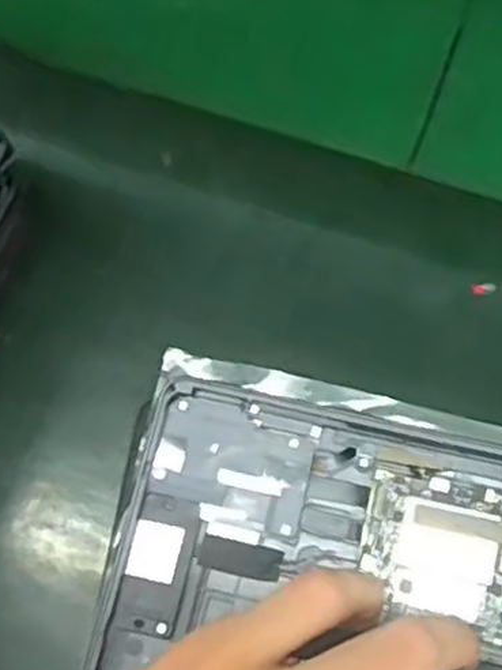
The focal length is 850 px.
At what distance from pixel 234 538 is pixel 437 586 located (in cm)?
6.2

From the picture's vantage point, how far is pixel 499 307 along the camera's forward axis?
0.35m

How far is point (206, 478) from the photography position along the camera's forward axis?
0.858ft

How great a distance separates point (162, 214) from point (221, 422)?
12.7cm

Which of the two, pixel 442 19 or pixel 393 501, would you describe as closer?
pixel 393 501

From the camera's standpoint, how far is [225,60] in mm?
412

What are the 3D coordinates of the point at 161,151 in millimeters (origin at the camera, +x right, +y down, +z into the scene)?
(-39, -80, 388)

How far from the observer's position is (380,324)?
35.6 centimetres

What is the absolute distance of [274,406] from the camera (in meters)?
0.27

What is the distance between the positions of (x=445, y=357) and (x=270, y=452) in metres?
0.12

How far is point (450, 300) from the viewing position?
0.35m

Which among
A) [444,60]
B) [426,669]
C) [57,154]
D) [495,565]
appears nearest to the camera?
[426,669]

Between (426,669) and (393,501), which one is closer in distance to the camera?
(426,669)

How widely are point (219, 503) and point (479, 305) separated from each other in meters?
0.15

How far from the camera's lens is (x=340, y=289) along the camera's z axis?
0.36 meters

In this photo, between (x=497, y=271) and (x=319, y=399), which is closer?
(x=319, y=399)

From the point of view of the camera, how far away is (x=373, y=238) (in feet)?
1.20

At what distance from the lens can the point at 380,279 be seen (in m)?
0.36

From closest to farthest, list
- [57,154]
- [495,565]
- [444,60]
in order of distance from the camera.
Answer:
[495,565]
[57,154]
[444,60]

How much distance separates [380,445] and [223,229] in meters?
0.14

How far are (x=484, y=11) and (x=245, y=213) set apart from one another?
0.17 m

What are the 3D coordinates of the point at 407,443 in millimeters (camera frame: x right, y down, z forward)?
(49, 34, 262)

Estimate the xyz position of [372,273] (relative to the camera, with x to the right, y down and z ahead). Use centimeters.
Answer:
(5.2, -2.6, 36.2)
